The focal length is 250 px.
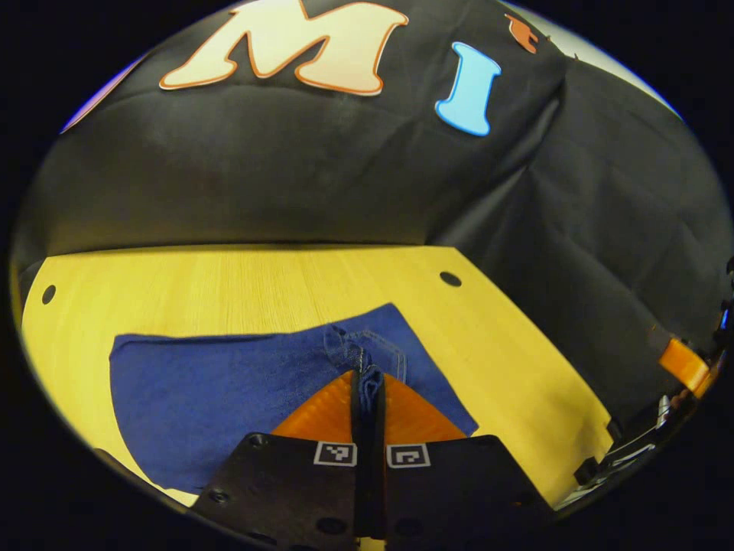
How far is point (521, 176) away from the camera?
61.8cm

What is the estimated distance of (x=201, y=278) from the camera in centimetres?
32.3

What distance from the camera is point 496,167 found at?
1.774ft

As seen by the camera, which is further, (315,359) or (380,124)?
(380,124)

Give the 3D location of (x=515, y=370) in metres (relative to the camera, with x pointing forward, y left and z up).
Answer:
(0.330, -0.251, -0.183)

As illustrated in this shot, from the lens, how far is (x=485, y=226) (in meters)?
0.71

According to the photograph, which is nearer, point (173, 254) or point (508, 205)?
point (173, 254)

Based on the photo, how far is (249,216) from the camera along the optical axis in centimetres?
37.3

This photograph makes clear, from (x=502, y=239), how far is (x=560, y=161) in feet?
1.28

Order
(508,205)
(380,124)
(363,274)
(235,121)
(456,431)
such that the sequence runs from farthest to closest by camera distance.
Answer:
(508,205), (363,274), (380,124), (235,121), (456,431)

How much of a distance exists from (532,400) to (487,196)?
620 mm

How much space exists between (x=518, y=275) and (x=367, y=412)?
0.86m

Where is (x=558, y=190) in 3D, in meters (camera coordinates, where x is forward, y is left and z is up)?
(0.568, -0.616, 0.317)

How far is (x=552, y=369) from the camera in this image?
35.0 centimetres

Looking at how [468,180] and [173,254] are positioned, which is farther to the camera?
[468,180]

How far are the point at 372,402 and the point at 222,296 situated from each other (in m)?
0.30

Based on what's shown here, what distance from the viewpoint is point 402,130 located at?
14.16 inches

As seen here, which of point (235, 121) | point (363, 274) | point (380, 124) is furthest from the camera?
point (363, 274)

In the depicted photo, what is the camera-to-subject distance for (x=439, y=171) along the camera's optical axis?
0.46 m

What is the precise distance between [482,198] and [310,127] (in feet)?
1.76

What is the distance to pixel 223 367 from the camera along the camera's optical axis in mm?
209

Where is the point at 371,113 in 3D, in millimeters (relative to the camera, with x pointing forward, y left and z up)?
(317, -4, 299)

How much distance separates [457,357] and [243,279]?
0.36m
